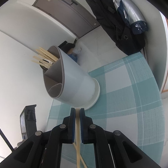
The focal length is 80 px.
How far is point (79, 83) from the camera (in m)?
0.178
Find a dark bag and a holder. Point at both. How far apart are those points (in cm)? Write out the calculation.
Dark bag: pixel (124, 28), depth ~ 20.1 cm
Holder: pixel (75, 82), depth ~ 17.1 cm
Offset in the image plane ~ 29.2 cm
Depth offset = 20.1 - 17.1 = 3.0 cm
Distance = sqrt(offset in the image plane**2 + depth offset**2) = sqrt(29.2**2 + 3.0**2) = 29.4 cm
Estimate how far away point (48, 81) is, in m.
0.229
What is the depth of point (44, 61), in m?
0.200
